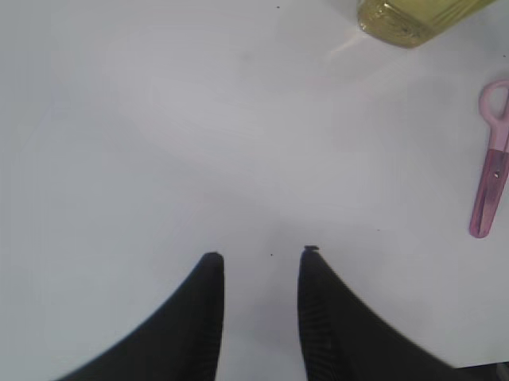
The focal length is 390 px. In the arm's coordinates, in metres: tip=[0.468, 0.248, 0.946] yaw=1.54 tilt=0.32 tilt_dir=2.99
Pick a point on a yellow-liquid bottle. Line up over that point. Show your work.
Yellow-liquid bottle: pixel (409, 14)
Spot straight below the gripper: (249, 206)
Gap right in the image ≈ 0.106 m
Gap up in the image ≈ 0.133 m
Image right, in the arm's axes = (cos(yaw), sin(yaw)) = (cos(1.54), sin(1.54)) = (0.031, 1.000)
Image up, in the arm's axes = (-sin(yaw), cos(yaw)) = (-1.000, 0.031)
Move = gap right · image right + gap up · image up = 0.106 · (0.031, 1.000) + 0.133 · (-1.000, 0.031) = (-0.130, 0.110) m
Goal = tip + move = (0.468, 0.248) + (-0.130, 0.110) = (0.338, 0.358) m
Length of the move = √((-0.130)² + 0.110²) = 0.170 m
Already lined up (within 0.02 m)? 0.170 ≥ 0.02, so no
